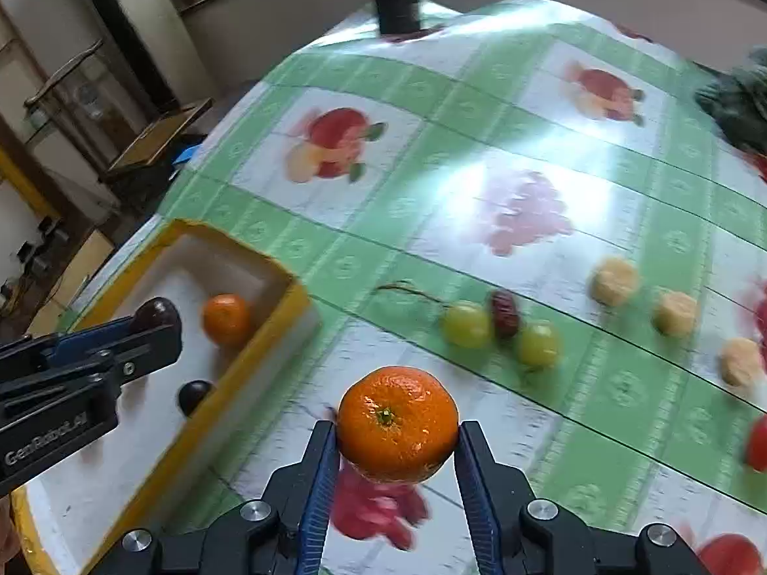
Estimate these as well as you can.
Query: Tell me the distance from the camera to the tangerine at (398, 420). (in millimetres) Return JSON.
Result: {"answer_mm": 107}
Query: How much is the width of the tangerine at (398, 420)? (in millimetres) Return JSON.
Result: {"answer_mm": 34}
